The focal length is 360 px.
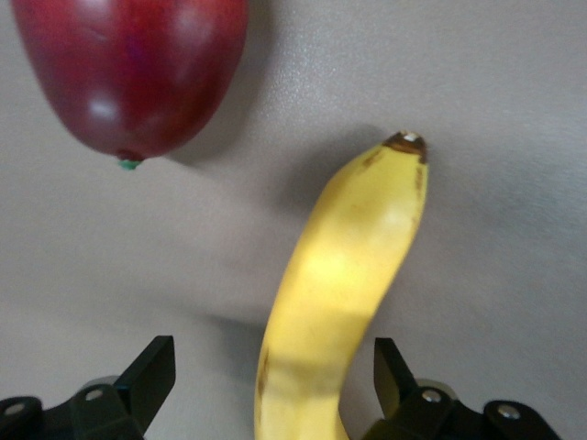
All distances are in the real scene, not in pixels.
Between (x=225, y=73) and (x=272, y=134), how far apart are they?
39 mm

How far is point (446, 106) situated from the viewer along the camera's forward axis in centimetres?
13.4

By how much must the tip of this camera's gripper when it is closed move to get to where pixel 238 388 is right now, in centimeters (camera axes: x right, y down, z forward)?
(-1.9, 2.3, 1.9)

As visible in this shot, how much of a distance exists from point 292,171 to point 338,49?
0.050 metres

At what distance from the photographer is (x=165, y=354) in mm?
142

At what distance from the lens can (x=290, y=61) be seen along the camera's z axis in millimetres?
137

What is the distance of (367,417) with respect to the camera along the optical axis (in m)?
0.178

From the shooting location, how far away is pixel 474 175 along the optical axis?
13.9cm

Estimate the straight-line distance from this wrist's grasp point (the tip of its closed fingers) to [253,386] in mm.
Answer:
30

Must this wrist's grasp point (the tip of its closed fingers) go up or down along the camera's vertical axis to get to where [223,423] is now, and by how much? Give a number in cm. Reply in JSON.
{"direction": "down", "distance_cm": 4.6}

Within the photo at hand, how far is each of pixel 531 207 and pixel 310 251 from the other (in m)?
0.091

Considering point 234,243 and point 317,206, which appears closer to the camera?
point 317,206

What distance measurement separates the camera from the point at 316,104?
0.140 metres

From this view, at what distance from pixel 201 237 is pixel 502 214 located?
12.8cm

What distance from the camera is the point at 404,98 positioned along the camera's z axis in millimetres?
135

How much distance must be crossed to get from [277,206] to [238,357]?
0.082 meters

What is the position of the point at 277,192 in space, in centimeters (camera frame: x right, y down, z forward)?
(-0.8, -1.4, 15.2)

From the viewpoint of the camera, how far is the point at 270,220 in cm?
15.6

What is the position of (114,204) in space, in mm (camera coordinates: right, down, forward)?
(-85, -9, 165)

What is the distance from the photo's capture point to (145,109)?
103mm

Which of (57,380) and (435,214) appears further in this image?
(57,380)

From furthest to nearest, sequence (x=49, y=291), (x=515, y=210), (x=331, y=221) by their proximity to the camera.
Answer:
(x=49, y=291) > (x=515, y=210) > (x=331, y=221)

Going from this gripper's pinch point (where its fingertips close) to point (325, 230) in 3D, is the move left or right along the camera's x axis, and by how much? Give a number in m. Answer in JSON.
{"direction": "right", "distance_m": 0.020}

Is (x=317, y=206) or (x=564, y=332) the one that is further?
(x=564, y=332)

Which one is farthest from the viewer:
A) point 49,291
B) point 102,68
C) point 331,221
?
point 49,291

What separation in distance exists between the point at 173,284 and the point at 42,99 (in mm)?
101

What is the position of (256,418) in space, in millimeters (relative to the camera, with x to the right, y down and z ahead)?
(-16, 80, 144)
